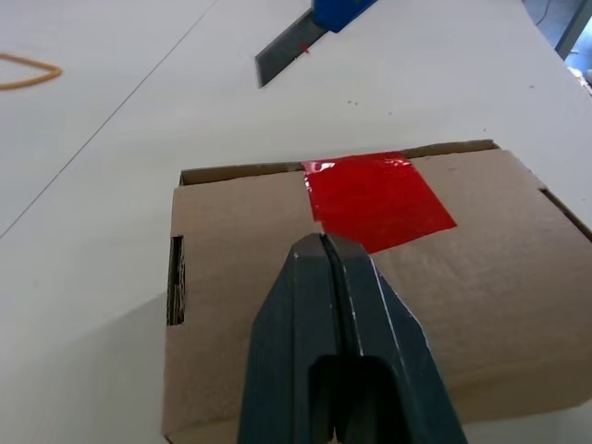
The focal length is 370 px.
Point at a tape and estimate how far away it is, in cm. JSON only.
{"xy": [375, 199], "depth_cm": 12.8}
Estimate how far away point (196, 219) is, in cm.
12.1
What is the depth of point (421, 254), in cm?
11.2
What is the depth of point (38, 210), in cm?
23.2
